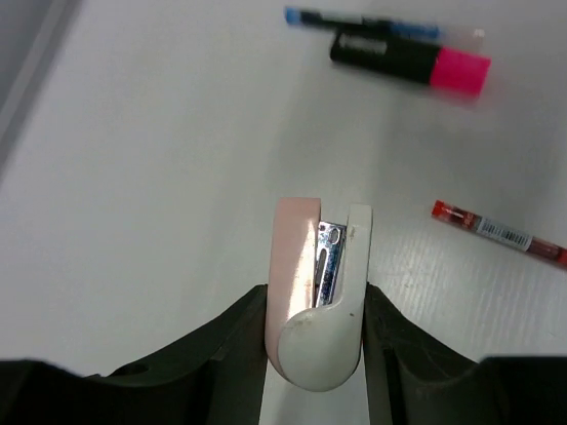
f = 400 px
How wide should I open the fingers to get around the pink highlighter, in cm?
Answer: about 2.6 cm
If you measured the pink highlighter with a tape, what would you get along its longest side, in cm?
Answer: about 10.2 cm
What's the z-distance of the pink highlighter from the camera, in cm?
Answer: about 25.3 cm
